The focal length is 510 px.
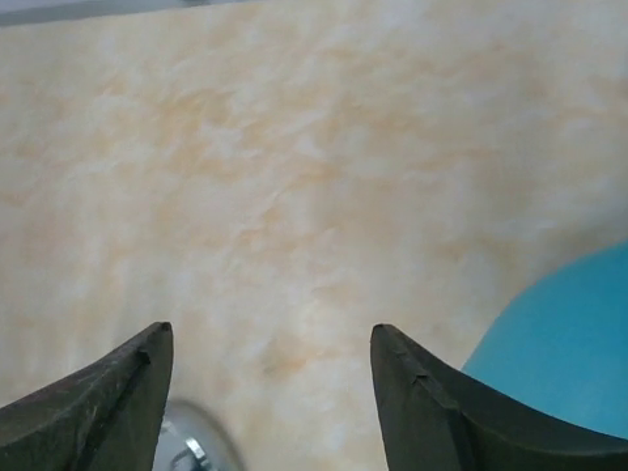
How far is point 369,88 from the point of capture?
1.088 feet

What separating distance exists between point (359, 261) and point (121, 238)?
0.746 feet

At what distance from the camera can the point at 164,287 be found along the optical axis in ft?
1.356

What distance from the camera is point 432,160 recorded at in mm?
310

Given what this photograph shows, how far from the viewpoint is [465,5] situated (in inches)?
11.96

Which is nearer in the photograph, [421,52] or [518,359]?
[518,359]

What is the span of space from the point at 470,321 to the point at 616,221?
0.089 meters

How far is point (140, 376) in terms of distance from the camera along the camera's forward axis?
4.34 inches

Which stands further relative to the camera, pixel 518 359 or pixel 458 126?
pixel 458 126

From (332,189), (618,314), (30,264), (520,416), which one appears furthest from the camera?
(30,264)

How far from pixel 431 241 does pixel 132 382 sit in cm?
23.3

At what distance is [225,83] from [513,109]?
20.8 centimetres

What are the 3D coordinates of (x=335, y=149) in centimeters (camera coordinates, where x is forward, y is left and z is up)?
(34.1, -1.4, 5.6)

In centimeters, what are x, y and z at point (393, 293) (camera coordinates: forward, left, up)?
(31.8, -4.8, -3.6)

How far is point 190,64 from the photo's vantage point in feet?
1.335

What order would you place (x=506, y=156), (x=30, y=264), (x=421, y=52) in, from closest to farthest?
(x=506, y=156) < (x=421, y=52) < (x=30, y=264)

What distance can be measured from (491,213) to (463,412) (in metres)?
0.228

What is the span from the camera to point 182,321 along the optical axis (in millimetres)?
402

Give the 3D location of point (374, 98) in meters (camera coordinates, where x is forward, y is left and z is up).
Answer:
(0.329, -0.038, 0.086)

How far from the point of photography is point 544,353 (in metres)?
0.260

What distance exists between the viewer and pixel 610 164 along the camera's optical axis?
265mm

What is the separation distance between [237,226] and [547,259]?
0.682ft

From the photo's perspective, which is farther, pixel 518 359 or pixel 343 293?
pixel 343 293
